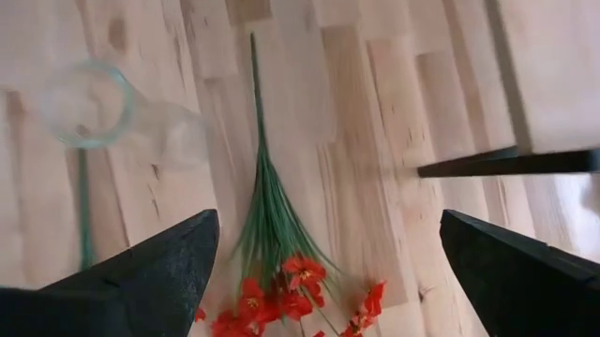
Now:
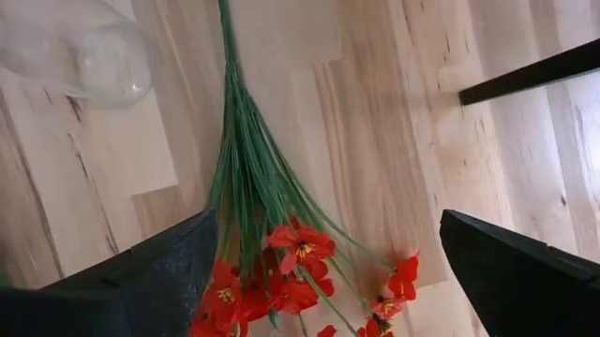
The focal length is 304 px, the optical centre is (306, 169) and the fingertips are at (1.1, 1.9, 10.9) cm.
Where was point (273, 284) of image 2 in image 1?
[283, 296]
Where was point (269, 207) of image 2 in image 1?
[283, 243]
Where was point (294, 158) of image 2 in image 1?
[301, 210]
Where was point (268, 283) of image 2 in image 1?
[280, 295]
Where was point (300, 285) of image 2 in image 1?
[301, 299]
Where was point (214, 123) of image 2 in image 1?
[248, 184]
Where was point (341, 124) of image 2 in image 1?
[334, 186]
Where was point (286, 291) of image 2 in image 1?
[291, 302]
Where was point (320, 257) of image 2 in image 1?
[316, 280]
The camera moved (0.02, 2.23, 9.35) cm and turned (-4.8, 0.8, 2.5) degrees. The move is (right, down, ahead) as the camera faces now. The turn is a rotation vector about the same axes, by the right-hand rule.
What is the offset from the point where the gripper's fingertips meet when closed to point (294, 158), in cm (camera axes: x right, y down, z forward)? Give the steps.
In image 1: (301, 210)
Lens distortion: small
With the camera's turn undone = (301, 210) rotated by (4.8, -0.8, -2.5) degrees = (298, 185)
Shift in y = 185 − 158 = 27 px
Pixels from centre = 185 − 169 = 16 px
Depth = (focal length × move down − pixels from centre × move ahead) / shift = (304 × 2.23 − 16 × 9.35) / 27 = (677.92 − 149.6) / 27 = 528.32 / 27 = 19.6 cm
Right of the camera = (x − centre x) × depth / focal length = (294 − 306) × 19.6 / 304 = -0.8 cm
Down from the camera = (y − centre y) × depth / focal length = (158 − 169) × 19.6 / 304 = -0.7 cm
Offset = (right, down, depth) − fingertips = (-0.8, -0.7, 19.6) − (1.1, 1.9, 10.9) = (-1.9, -2.6, 8.7) cm
Would closing now pinch that exact spot? no
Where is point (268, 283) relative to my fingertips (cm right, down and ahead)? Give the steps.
In image 1: (280, 295)
Lens distortion: small, but the shift is too small to rely on once the turn is undone
Depth ≈ 18.4 cm
Right of the camera = (x − centre x) × depth / focal length = (268 − 306) × 18.4 / 304 = -2.3 cm
Down from the camera = (y − centre y) × depth / focal length = (283 − 169) × 18.4 / 304 = 6.9 cm
Offset = (right, down, depth) − fingertips = (-2.3, 6.9, 18.4) − (1.1, 1.9, 10.9) = (-3.4, 5.0, 7.5) cm
Would closing now pinch that exact spot? no
